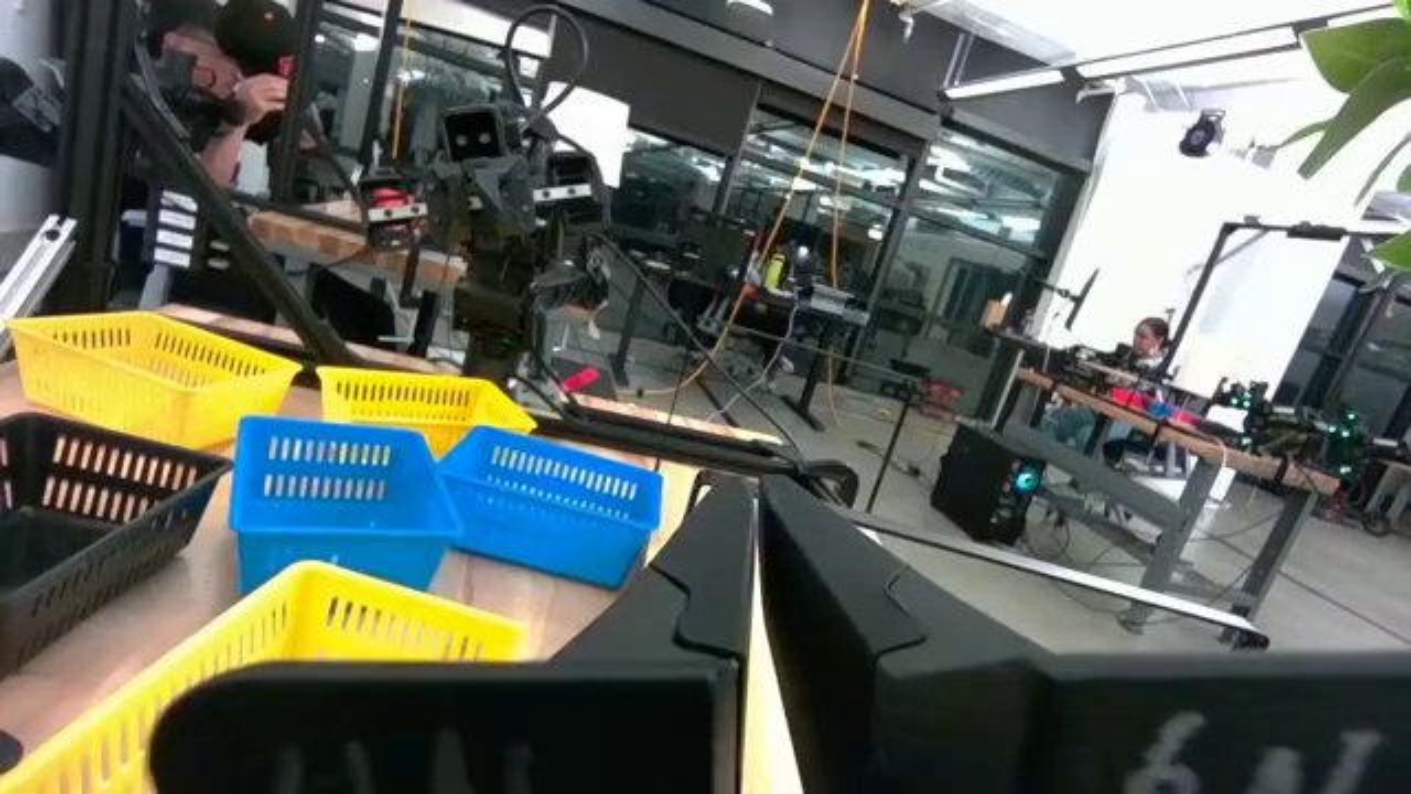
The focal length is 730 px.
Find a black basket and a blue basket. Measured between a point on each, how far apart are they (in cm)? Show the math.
Black basket: at (104, 492), depth ≈ 38.9 cm
Blue basket: at (561, 506), depth ≈ 46.1 cm
Gap in the image plane ≈ 23.6 cm
Depth gap = 46.1 - 38.9 = 7.2 cm
Total distance = sqrt(gap in the image plane^2 + depth gap^2) = sqrt(23.6^2 + 7.2^2) = 24.7 cm
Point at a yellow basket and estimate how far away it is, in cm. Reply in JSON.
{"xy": [139, 373], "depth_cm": 47.3}
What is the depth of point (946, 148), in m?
4.423
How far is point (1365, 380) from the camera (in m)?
3.409
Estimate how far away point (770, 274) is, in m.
4.193
